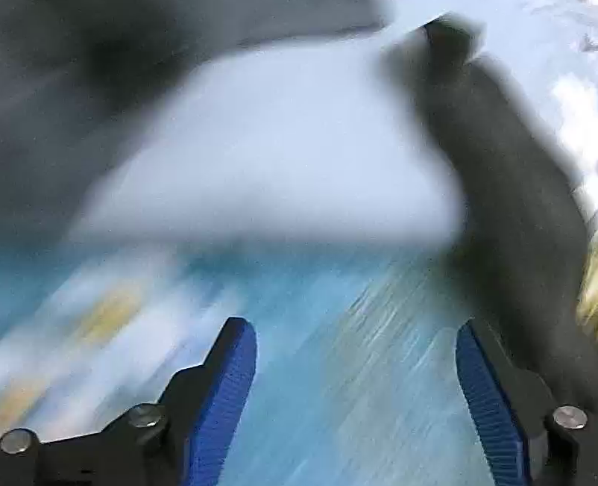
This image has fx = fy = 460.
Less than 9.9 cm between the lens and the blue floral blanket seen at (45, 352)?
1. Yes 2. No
2

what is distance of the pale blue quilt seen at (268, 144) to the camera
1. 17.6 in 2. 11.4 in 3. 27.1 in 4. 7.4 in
2

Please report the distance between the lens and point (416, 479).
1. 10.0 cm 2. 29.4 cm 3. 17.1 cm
2

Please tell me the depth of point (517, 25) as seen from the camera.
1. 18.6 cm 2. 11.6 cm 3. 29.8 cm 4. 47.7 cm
4

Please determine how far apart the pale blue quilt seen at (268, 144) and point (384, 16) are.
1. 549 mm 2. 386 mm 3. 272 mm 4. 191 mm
4

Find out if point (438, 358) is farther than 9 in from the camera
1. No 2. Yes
2

